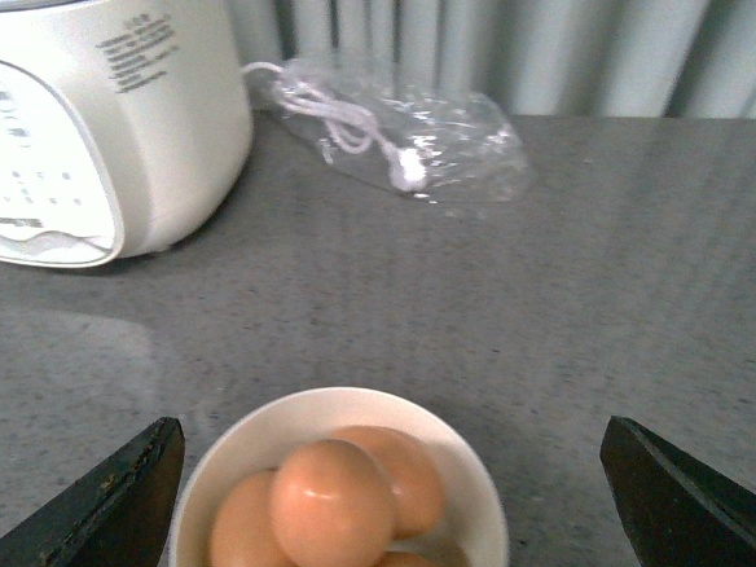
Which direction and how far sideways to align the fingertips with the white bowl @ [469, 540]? Right: 0.039 m
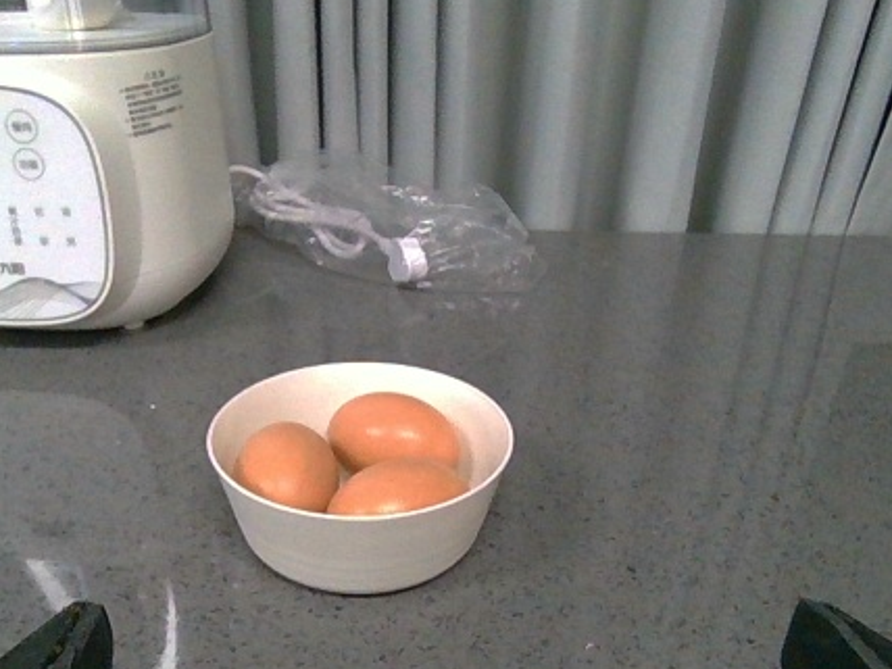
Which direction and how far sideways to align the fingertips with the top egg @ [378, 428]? Left: 0.004 m
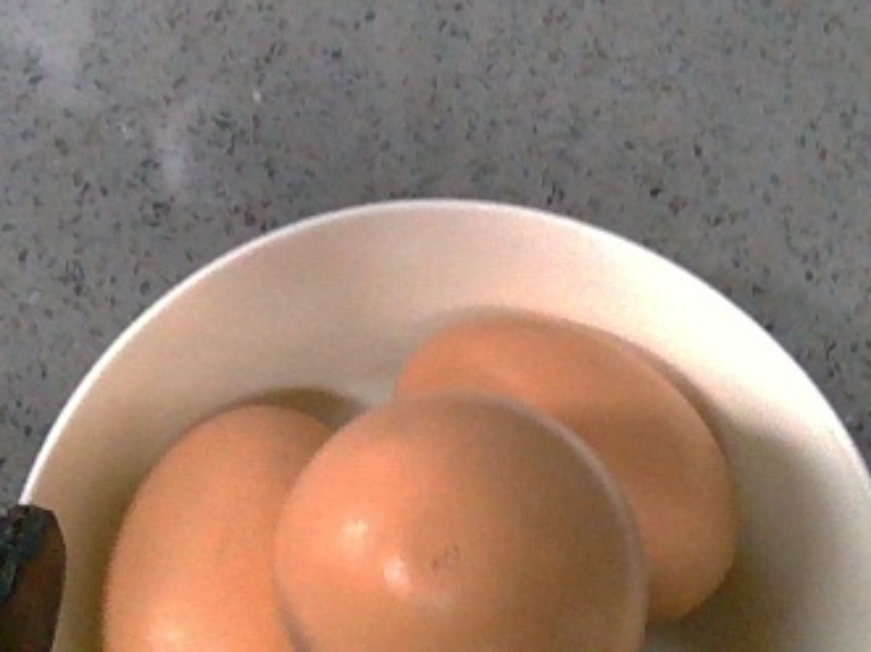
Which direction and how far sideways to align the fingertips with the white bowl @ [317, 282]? Left: 0.019 m
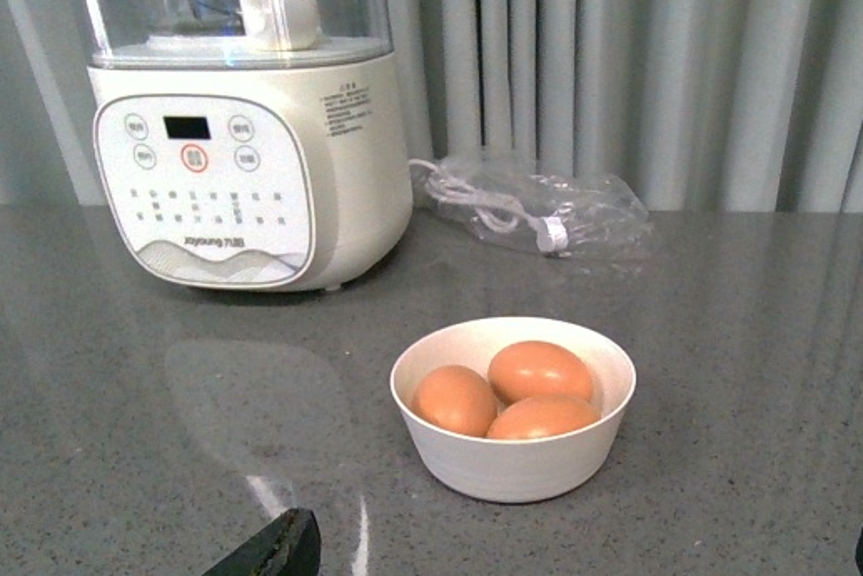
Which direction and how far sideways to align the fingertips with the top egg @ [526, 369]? Left: 0.007 m
